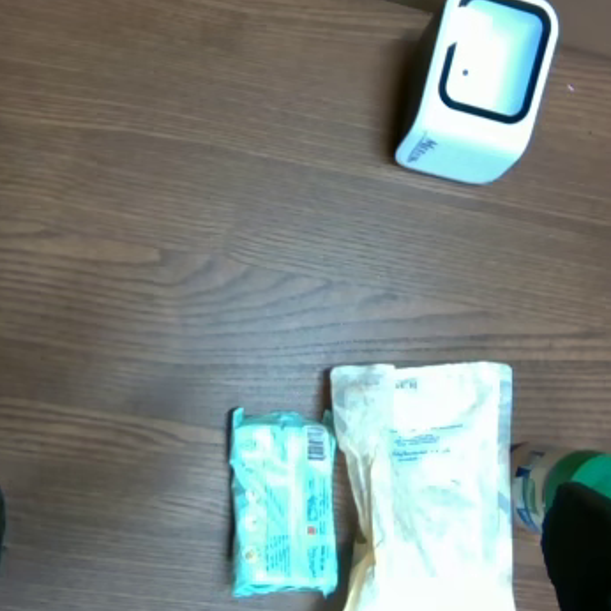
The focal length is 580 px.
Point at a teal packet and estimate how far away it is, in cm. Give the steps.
Position in the image: (285, 445)
Edge pixels: (234, 502), (331, 501)
Apparent size = √((331 − 234)² + (502 − 501)²) = 97 px
True size ≈ 6.7 cm
Distance from the camera = focal length × true size / apparent size = 580 × 6.7 / 97 = 40.1 cm
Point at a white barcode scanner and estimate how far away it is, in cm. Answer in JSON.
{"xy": [488, 43], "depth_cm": 41.4}
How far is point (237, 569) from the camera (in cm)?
38.1
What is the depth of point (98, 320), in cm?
41.6
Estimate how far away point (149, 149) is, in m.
0.441
